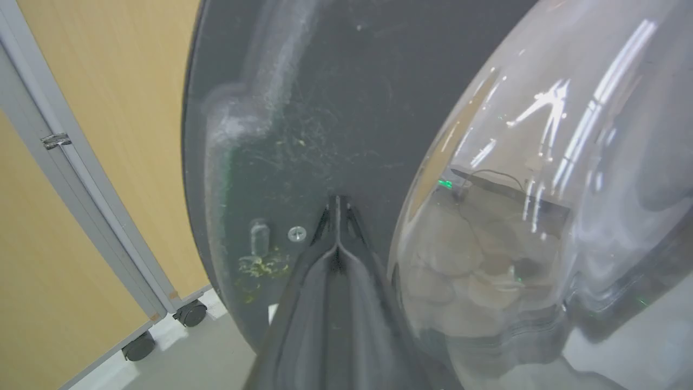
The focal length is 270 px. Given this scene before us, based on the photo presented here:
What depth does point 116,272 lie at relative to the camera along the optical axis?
46.1 centimetres

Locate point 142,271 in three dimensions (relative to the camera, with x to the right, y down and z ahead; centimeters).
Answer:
(-38.2, 15.7, 49.3)

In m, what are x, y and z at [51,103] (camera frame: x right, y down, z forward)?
(-0.362, -0.107, 0.308)

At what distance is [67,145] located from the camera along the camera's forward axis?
1.126 feet

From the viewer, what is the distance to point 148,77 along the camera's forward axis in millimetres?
357

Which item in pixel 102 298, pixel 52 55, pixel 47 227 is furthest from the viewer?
pixel 102 298

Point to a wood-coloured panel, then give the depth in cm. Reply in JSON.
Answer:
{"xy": [124, 108], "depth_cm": 35.7}

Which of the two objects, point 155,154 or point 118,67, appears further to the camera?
point 155,154

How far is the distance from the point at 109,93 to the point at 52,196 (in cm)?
16.9

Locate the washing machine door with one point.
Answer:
(302, 124)

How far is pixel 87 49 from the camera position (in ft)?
1.002

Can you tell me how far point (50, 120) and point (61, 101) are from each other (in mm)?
29

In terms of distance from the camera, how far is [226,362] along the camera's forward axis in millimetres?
589

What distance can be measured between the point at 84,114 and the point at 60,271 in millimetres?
260

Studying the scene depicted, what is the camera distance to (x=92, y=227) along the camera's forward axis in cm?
40.5

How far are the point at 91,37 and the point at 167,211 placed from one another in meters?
0.279

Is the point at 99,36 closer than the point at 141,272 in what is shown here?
Yes

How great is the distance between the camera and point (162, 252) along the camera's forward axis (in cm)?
49.8

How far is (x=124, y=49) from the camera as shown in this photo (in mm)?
327
